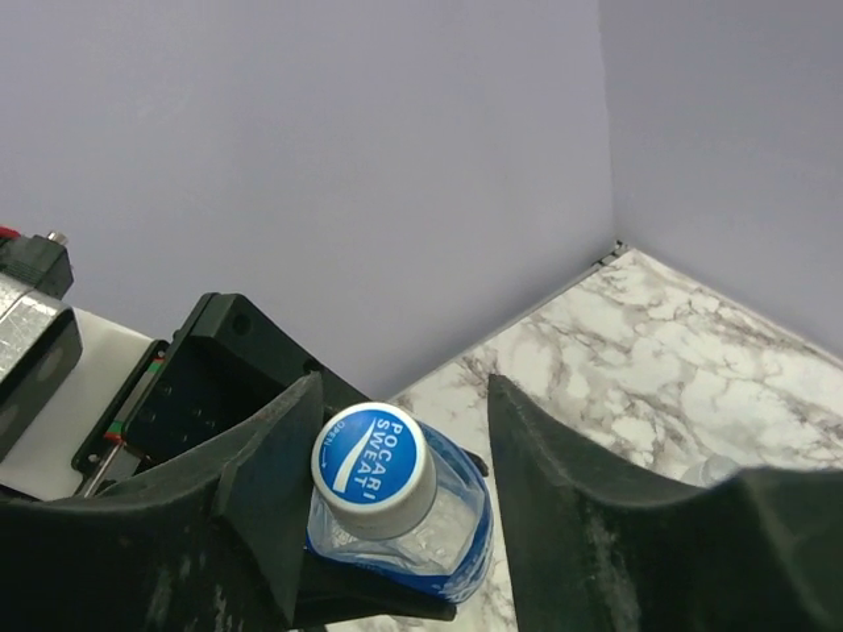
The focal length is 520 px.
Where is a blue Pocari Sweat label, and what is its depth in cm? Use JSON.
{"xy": [366, 453], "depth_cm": 12.8}
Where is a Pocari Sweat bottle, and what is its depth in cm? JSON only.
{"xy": [402, 506], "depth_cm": 12.4}
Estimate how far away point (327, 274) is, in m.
0.68
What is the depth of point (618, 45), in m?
0.69
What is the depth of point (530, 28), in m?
0.64
